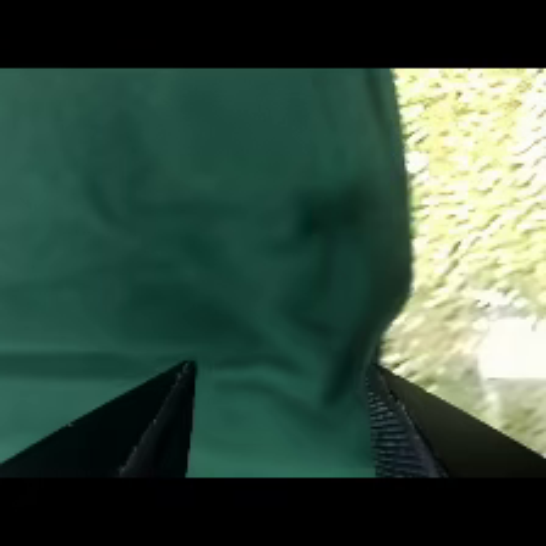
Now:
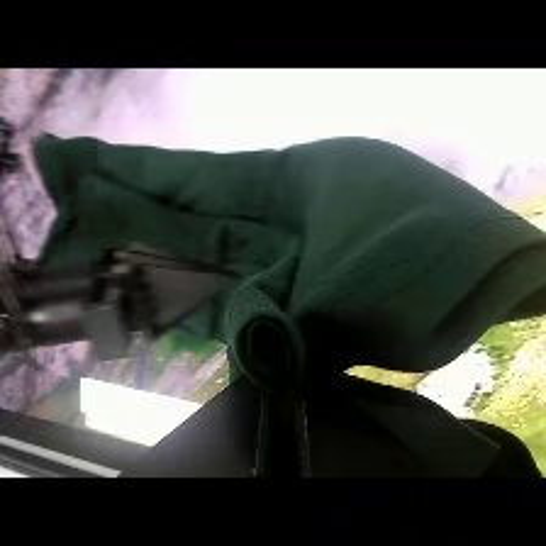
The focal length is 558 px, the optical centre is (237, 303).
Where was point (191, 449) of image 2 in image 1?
on the gripper
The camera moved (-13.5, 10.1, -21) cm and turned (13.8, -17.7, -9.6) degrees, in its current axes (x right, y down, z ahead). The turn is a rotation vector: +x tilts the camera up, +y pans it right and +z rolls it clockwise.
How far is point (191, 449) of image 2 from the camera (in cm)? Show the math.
Same point in image 1: it moves with the camera, so can't triangulate
Depth by eye ~ 11.4 cm
